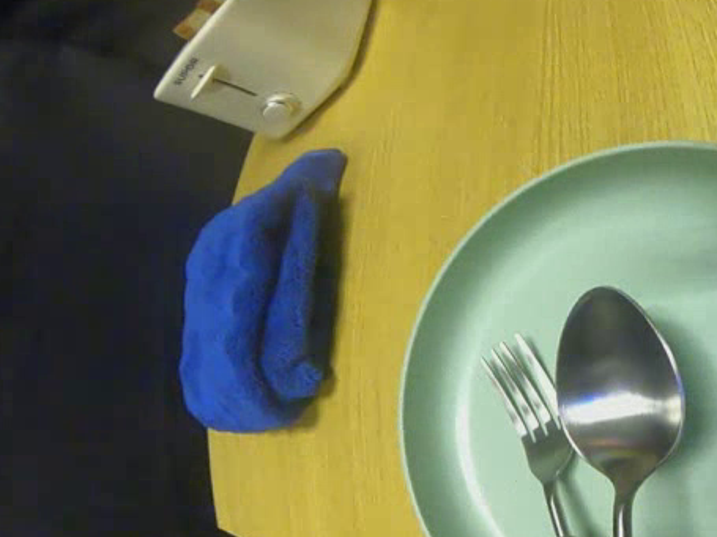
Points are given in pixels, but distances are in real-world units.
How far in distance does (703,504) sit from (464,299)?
0.130 m

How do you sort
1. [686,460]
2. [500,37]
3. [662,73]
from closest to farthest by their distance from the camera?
[686,460] → [662,73] → [500,37]

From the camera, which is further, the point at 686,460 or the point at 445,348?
the point at 445,348

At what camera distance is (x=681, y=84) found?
7.43 inches

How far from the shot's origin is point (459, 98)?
29.8 centimetres

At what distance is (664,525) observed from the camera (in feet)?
0.413

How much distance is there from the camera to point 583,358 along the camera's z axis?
13.6 centimetres

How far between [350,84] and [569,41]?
0.208 m

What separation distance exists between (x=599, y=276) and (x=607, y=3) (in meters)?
0.198

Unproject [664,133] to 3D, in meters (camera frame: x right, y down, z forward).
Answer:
(0.119, -0.073, 0.187)

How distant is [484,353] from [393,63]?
28.5 cm

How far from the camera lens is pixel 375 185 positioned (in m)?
0.322

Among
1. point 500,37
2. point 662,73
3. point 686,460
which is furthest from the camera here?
point 500,37

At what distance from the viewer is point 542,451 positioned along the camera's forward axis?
0.167 meters

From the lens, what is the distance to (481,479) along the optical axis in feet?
0.623

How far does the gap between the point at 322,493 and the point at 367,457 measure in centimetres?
6.4

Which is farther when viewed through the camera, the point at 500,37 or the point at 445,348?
the point at 500,37

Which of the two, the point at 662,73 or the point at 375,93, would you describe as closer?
the point at 662,73

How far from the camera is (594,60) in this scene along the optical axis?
0.234 meters

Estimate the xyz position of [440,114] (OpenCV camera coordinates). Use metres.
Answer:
(0.039, -0.107, 0.304)

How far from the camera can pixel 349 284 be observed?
317 mm

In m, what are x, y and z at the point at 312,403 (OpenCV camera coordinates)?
(-0.033, 0.095, 0.328)

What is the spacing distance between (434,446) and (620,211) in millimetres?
130
